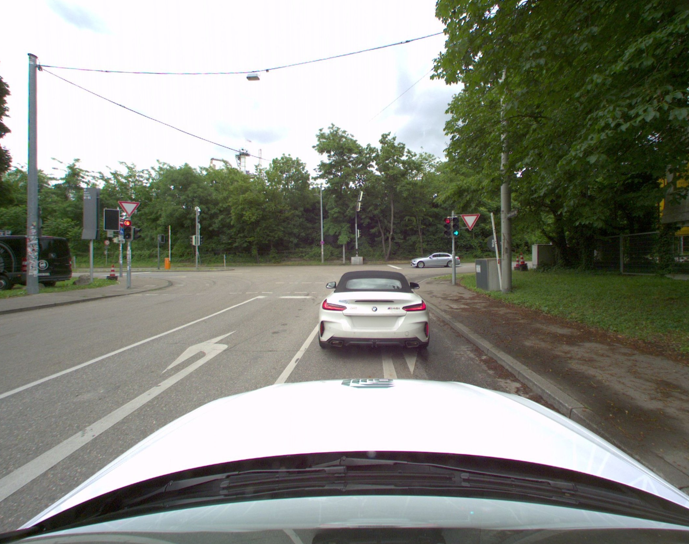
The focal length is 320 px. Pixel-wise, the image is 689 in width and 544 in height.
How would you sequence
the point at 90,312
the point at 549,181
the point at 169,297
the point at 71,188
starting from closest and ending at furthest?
the point at 549,181
the point at 90,312
the point at 169,297
the point at 71,188

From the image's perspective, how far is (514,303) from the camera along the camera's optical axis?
8.99 m

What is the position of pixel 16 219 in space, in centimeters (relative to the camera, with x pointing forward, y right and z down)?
(4243, -4145, -665)

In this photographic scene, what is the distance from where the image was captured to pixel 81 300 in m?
11.9

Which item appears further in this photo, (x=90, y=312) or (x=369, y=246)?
(x=369, y=246)

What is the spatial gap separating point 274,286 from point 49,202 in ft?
160

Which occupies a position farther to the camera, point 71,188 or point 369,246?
point 71,188

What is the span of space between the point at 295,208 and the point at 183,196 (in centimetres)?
1406

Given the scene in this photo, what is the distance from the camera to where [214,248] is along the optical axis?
4219cm

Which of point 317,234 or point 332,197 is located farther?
point 317,234

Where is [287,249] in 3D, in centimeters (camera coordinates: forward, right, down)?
(4353, -764, -309)

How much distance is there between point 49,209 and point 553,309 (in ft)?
214

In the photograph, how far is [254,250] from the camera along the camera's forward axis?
40.4m

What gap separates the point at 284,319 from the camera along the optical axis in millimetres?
8169

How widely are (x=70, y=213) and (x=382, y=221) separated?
41116 millimetres

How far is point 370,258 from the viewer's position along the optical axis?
4072 centimetres

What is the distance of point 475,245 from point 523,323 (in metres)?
36.4

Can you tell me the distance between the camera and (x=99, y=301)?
12.3 m

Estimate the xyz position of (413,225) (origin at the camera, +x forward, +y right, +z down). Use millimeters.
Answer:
(41748, 9316, -6163)

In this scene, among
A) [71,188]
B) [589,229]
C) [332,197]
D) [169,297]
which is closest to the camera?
[169,297]

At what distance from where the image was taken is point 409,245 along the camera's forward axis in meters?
41.1

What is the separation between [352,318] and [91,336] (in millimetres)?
5537

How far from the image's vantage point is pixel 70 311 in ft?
32.5
